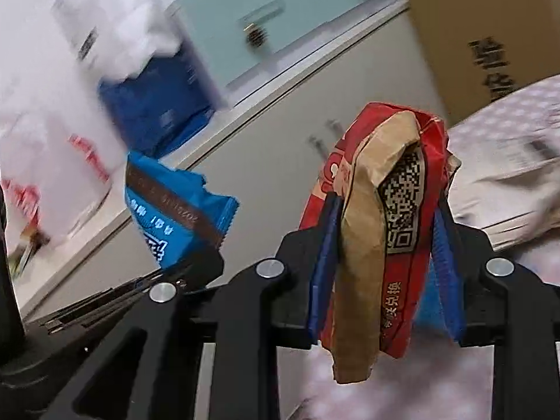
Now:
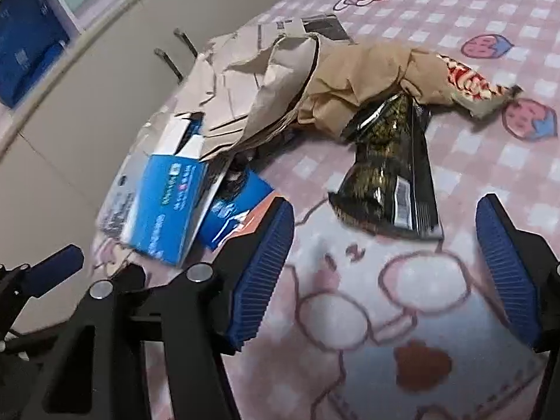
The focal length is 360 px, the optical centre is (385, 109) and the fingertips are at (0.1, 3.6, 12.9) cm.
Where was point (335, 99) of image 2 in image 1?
out of view
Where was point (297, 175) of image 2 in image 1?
[550, 262]
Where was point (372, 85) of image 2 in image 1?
out of view
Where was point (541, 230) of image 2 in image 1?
out of view
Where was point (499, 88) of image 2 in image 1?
out of view
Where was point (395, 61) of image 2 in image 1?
out of view
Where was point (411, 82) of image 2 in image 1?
out of view
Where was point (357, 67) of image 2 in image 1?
out of view
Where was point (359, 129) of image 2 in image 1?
out of view
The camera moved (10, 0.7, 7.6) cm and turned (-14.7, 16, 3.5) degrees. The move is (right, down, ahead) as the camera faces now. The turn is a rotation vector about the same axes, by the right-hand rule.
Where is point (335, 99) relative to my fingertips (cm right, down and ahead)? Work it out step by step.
Same point in image 1: out of view, so can't triangulate
Depth by eye ≈ 17.9 cm
Right of the camera = (x − centre x) × depth ÷ focal length = (335 − 385) × 17.9 ÷ 360 = -2.5 cm
Down from the camera = (y − centre y) × depth ÷ focal length = (99 − 109) × 17.9 ÷ 360 = -0.5 cm
Offset = (right, down, depth) − fingertips = (-2.5, -0.5, 17.9) − (0.1, 3.6, 12.9) = (-2.6, -4.1, 5.0) cm
Between the fingers? no
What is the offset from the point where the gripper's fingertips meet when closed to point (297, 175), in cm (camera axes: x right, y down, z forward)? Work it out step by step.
Same point in image 1: (550, 262)
Lens distortion: too large to triangulate
Depth by eye ≈ 18.6 cm
Right of the camera ≈ -4.7 cm
Down from the camera ≈ 3.5 cm
Offset = (right, down, depth) − fingertips = (-4.7, 3.5, 18.6) − (0.1, 3.6, 12.9) = (-4.8, -0.1, 5.7) cm
Between the fingers? no
